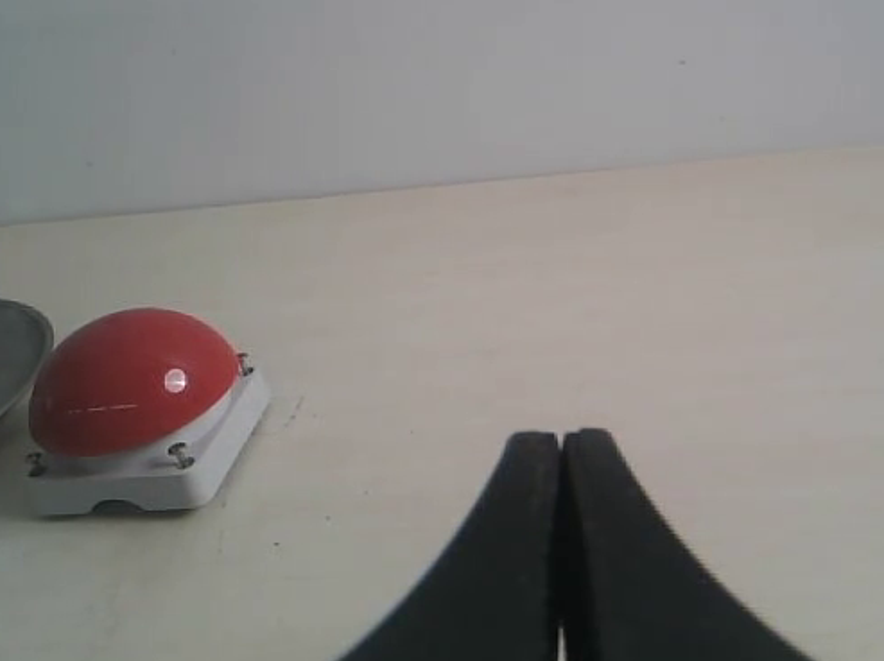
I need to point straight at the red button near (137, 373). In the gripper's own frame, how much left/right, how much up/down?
Left 7.1 inches / down 4.5 inches
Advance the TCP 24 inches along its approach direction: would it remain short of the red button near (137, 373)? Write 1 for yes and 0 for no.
0
